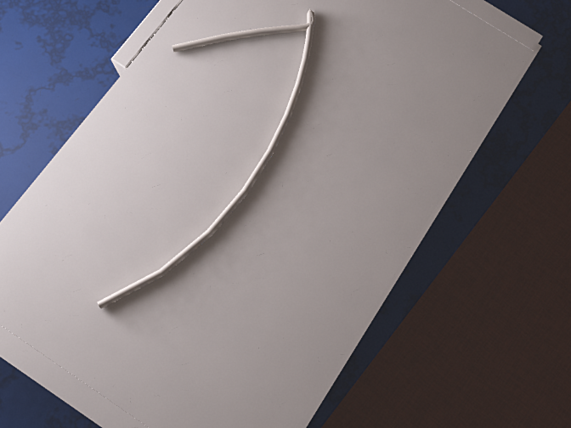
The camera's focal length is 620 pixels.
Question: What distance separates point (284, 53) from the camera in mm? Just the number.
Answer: 487

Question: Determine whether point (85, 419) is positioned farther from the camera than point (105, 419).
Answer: Yep

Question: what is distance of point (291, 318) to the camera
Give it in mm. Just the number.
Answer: 439

